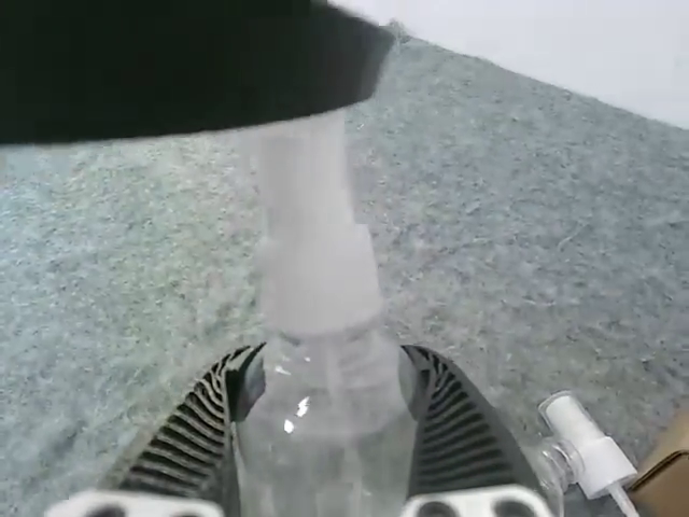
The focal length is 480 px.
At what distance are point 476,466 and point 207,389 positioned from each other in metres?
0.056

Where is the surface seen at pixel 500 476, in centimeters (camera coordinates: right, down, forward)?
(2.5, 3.7, 8.2)

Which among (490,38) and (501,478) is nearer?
(501,478)

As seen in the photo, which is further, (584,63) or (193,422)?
(584,63)

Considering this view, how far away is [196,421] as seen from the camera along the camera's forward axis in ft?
0.307

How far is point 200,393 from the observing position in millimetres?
101

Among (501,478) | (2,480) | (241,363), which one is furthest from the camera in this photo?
(2,480)

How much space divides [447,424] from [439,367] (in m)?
0.018

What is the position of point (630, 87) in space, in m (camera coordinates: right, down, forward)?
(0.224, -0.139, 0.394)

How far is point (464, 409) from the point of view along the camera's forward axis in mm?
98

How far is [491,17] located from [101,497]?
458mm

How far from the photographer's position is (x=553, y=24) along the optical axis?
0.400 metres

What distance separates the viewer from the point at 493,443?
89 millimetres

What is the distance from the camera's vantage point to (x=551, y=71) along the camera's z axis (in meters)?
0.414

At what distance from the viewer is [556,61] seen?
410mm

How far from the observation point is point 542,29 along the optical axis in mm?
406

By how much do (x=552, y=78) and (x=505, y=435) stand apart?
0.400 metres
